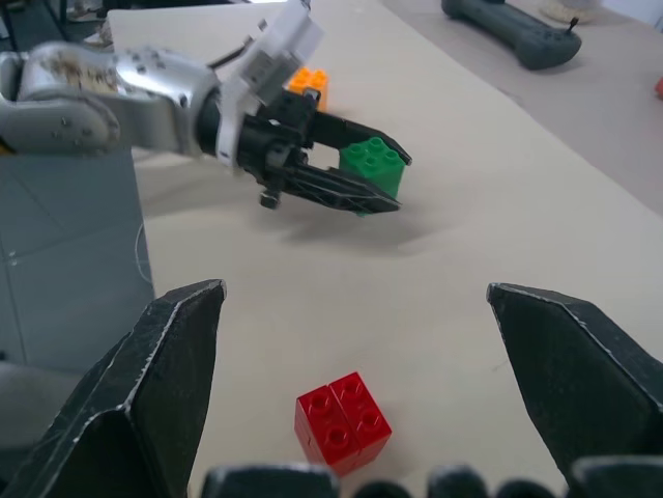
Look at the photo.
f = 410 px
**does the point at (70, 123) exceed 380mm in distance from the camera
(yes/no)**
no

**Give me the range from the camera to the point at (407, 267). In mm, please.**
274mm

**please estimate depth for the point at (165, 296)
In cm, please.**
8.3cm

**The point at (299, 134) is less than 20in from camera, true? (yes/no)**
yes

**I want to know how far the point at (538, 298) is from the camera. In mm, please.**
83mm

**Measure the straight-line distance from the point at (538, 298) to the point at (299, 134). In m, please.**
0.199m

